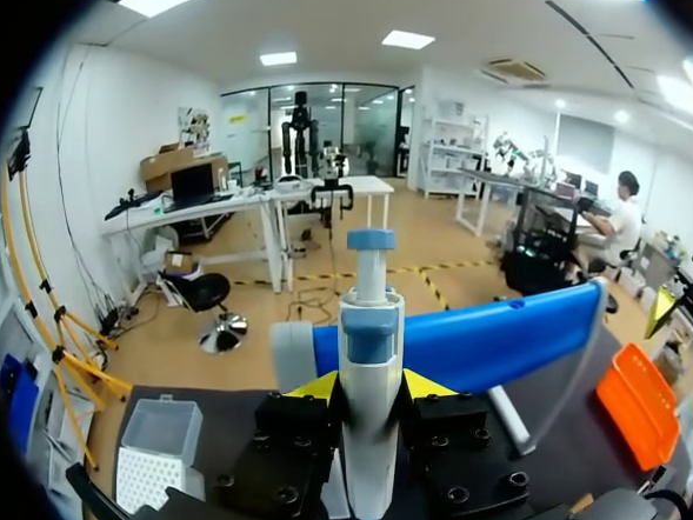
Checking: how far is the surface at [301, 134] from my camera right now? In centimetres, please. 253.2 centimetres
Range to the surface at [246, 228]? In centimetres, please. 293.8 centimetres
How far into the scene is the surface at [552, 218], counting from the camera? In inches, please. 50.7 inches
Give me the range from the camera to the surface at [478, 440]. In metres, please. 0.053 metres
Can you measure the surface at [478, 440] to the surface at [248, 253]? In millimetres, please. 2306 millimetres
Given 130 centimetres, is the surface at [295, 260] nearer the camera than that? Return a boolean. false
